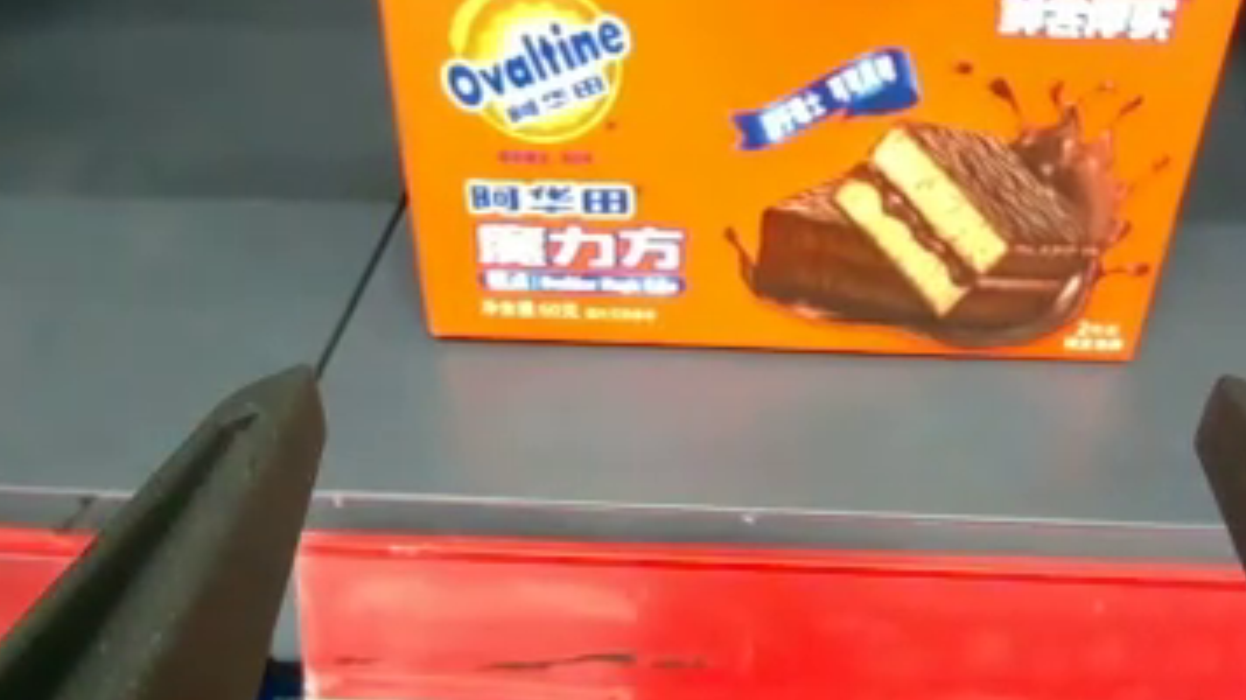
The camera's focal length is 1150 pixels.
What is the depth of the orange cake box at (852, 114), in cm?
29.9
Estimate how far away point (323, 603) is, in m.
0.281
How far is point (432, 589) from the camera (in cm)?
28.0
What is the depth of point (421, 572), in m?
0.278
